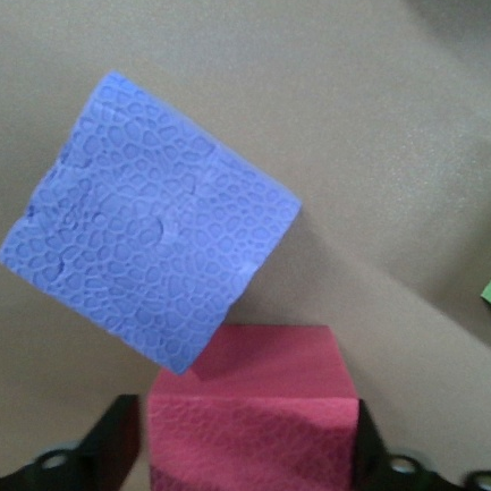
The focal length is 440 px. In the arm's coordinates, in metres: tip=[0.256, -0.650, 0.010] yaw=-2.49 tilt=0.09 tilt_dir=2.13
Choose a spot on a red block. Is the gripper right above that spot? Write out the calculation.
Red block: pixel (248, 433)
Where the gripper would land: (241, 428)
Error right in the picture ≈ 0.005 m
Error up in the picture ≈ 0.020 m
Picture right, in the arm's axes = (cos(yaw), sin(yaw)) = (cos(-2.49), sin(-2.49)) = (-0.795, -0.606)
Picture up, in the arm's axes = (-sin(yaw), cos(yaw)) = (0.606, -0.795)
Move = error right × picture right + error up × picture up = 0.005 × (-0.795, -0.606) + 0.020 × (0.606, -0.795) = (0.008, -0.019) m
Target = tip + move = (0.256, -0.650) + (0.008, -0.019) = (0.264, -0.669) m
Length of the move = √(0.008² + (-0.019)²) = 0.021 m
Lined up (within 0.02 m)? 0.021 ≥ 0.02, so no
